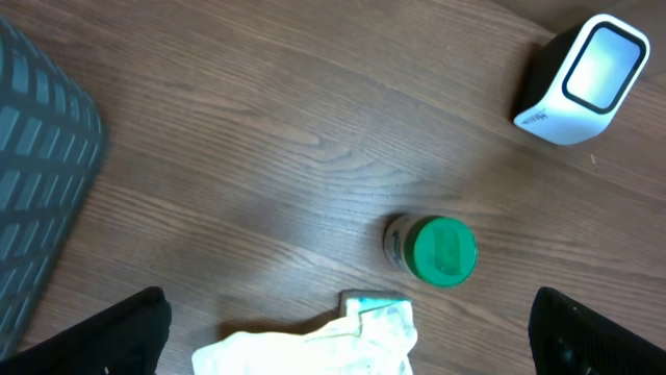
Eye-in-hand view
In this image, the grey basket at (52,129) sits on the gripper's left.
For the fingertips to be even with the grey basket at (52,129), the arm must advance 146 mm.
